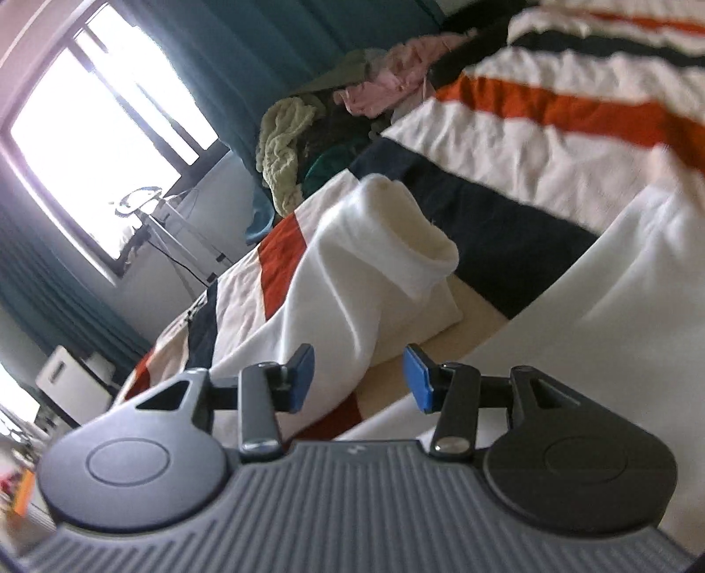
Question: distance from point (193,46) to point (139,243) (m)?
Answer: Roughly 1.115 m

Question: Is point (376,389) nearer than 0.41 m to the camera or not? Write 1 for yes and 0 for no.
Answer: 1

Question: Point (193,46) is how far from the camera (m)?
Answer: Roughly 1.158 m

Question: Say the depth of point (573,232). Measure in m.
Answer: Roughly 0.196 m

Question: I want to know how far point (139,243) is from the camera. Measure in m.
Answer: Roughly 1.566 m

